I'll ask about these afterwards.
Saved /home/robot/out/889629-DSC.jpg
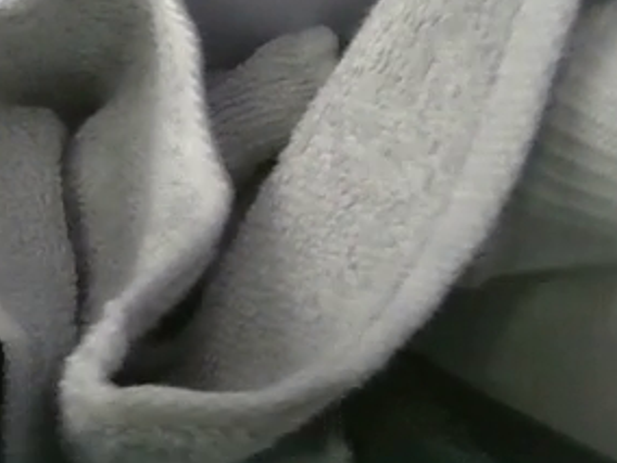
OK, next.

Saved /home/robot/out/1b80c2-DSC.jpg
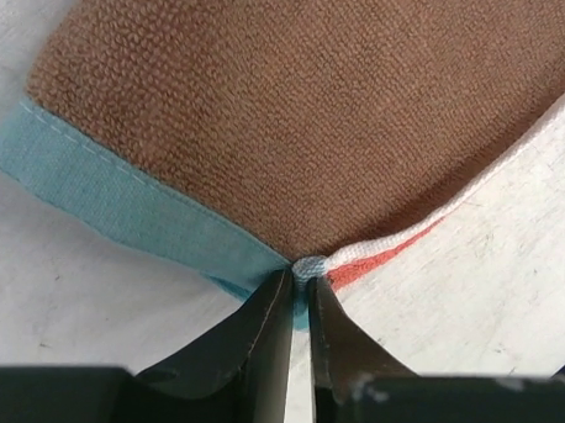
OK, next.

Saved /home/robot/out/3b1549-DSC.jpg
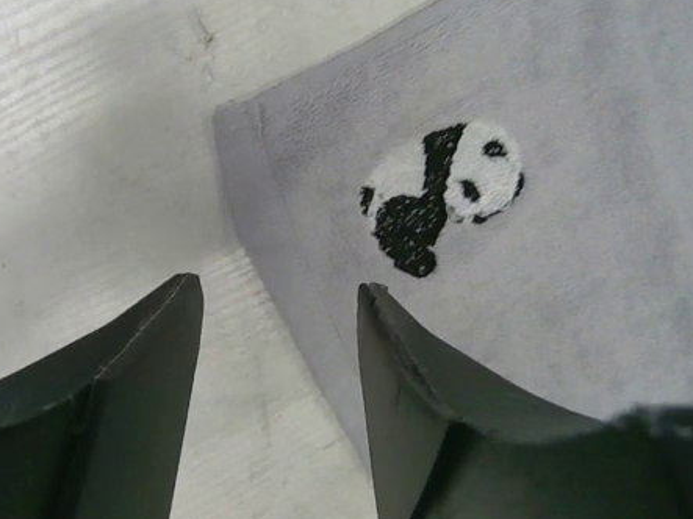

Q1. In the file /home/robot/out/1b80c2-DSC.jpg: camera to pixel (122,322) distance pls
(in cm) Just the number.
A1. 14.4

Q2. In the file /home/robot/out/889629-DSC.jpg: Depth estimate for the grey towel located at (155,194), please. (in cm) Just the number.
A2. 12.4

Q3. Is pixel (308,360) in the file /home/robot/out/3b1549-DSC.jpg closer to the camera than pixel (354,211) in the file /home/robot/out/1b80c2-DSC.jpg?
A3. No

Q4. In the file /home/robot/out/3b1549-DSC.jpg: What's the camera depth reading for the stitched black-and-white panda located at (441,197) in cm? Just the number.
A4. 22.8

